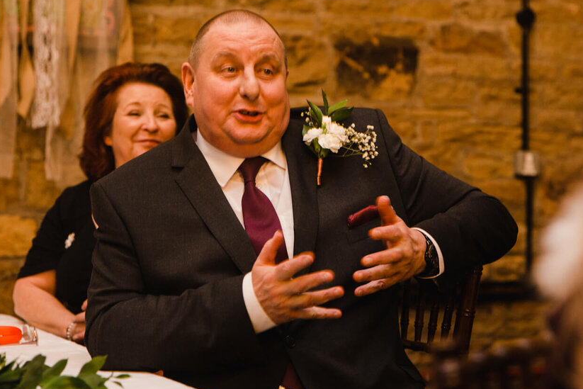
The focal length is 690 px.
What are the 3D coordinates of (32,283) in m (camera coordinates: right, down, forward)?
(-1.02, 0.35, 2.74)

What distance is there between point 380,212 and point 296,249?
0.26 metres

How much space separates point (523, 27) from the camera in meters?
3.97

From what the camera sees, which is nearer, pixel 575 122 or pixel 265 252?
pixel 265 252

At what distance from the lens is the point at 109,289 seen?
1802 millimetres

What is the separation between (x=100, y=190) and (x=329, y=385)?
0.82 metres

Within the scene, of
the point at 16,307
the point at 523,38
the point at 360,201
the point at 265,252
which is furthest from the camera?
the point at 523,38

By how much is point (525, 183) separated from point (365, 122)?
2080mm

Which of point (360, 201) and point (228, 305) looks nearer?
point (228, 305)

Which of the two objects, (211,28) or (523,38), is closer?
(211,28)

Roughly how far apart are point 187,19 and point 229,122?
172cm

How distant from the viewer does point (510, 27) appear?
396 centimetres

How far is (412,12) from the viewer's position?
151 inches

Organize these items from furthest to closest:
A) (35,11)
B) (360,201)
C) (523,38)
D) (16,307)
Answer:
(523,38)
(35,11)
(16,307)
(360,201)

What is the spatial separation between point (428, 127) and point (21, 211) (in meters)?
2.17

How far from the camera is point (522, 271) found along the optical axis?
3.93m

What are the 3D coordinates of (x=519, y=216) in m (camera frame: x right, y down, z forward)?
(1.32, 0.13, 3.97)

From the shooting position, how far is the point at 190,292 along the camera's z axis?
5.70 feet

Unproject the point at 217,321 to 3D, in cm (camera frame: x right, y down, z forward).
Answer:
(-18, 30, 166)

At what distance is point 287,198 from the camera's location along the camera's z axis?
2.02 meters

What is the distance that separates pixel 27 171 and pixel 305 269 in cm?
196

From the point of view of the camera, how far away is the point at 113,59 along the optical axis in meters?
3.42

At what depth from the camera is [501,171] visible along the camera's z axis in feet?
12.9
